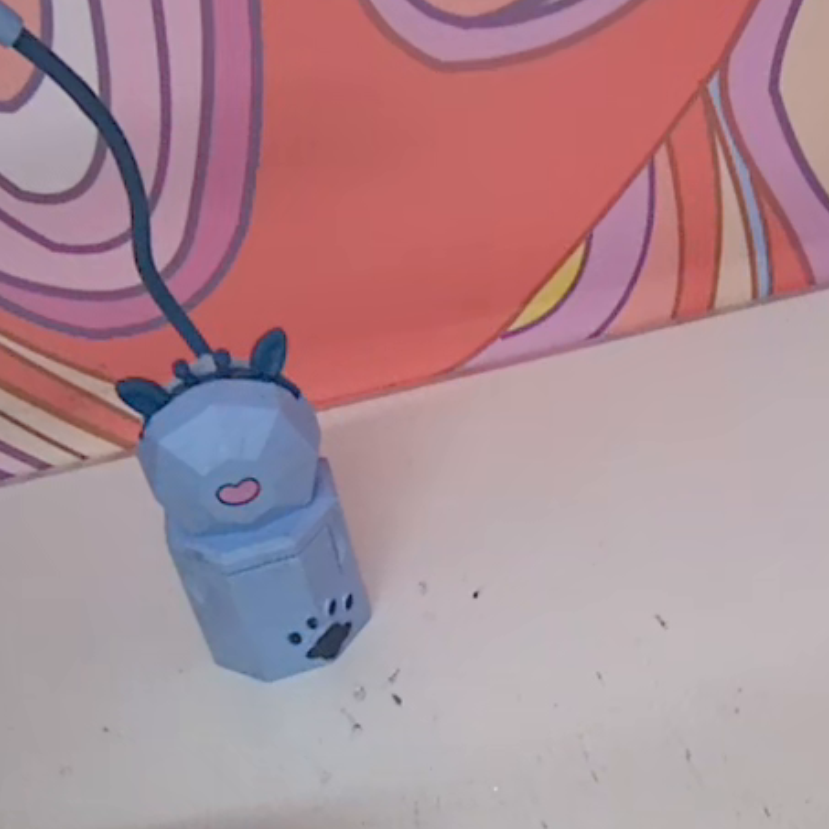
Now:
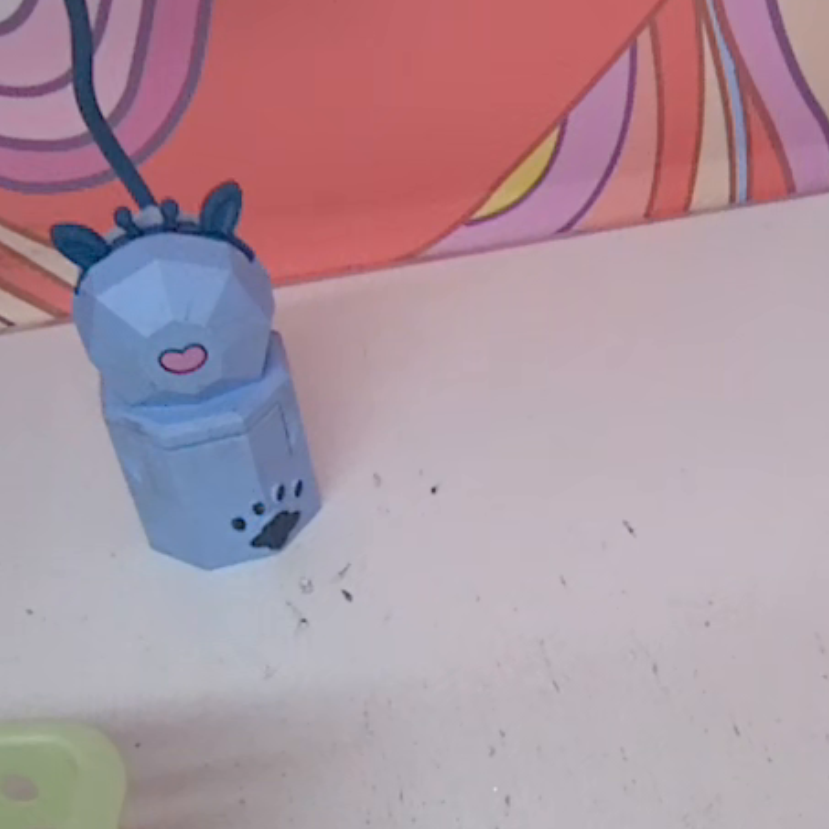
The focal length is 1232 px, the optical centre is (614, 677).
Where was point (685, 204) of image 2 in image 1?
[709, 303]
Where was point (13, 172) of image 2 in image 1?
[81, 321]
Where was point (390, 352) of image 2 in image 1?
[432, 464]
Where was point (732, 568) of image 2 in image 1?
[761, 655]
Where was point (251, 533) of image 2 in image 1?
[306, 646]
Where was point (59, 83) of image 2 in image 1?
[120, 241]
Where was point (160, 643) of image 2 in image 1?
[225, 754]
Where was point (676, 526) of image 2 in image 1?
[706, 617]
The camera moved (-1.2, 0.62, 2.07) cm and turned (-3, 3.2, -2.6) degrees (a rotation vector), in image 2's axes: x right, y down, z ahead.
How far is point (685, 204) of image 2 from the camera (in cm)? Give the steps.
Same point in image 1: (709, 303)
Lens distortion: small, but non-square pixels can throw off triangulation
Estimated depth ≈ 61.1 cm
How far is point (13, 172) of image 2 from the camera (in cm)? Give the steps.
Same point in image 1: (81, 321)
Lens distortion: small, but non-square pixels can throw off triangulation
Estimated depth ≈ 51.6 cm
